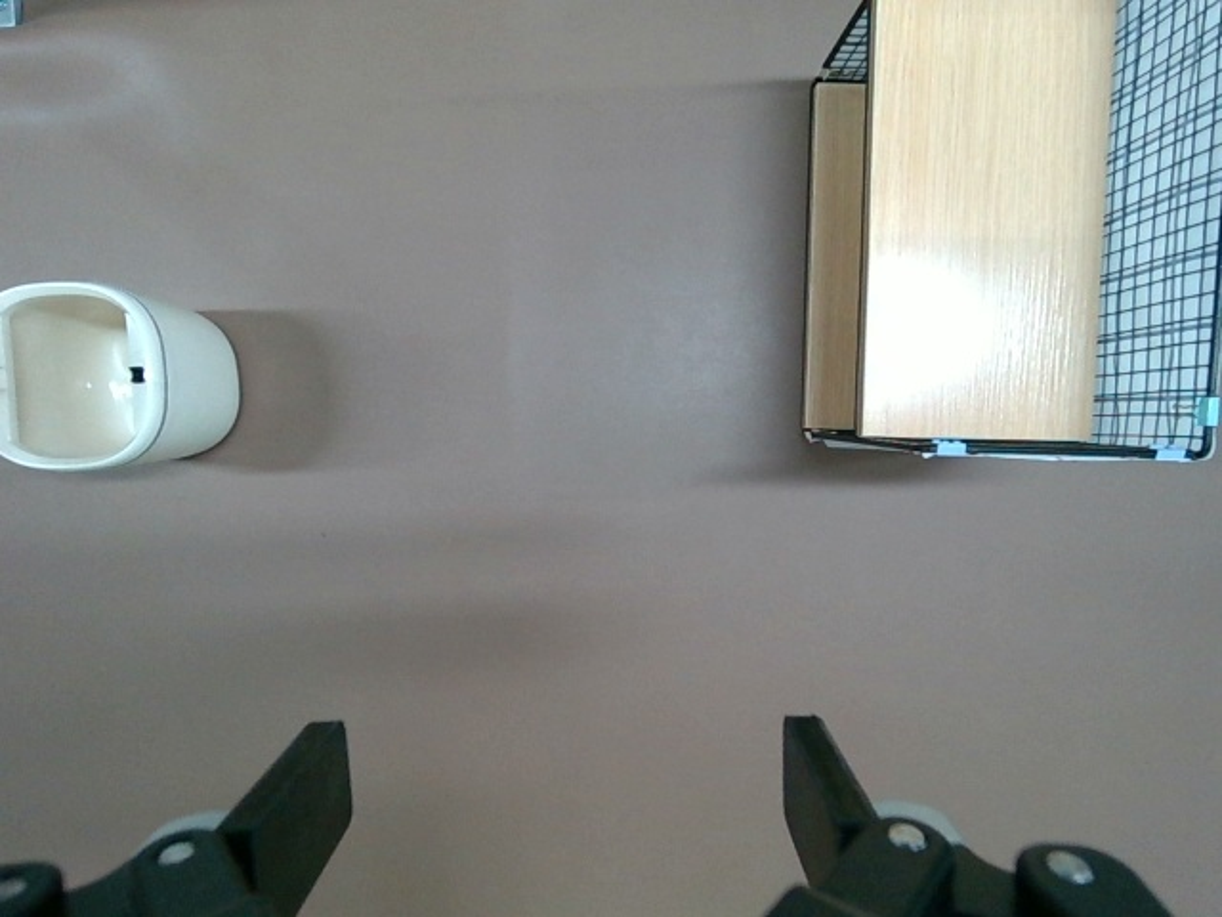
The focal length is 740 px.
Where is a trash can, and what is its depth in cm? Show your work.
Location: (73, 396)
Endpoints: (119, 291), (119, 465)
Size in pixels = 465 - 291 = 174 px
Actual size ≈ 12.0 cm
Depth = focal length · actual size / size in pixels = 740 · 12.0 / 174 = 51.0 cm
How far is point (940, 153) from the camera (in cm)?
47.6
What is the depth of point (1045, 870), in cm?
8.8
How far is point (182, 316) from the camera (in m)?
0.564
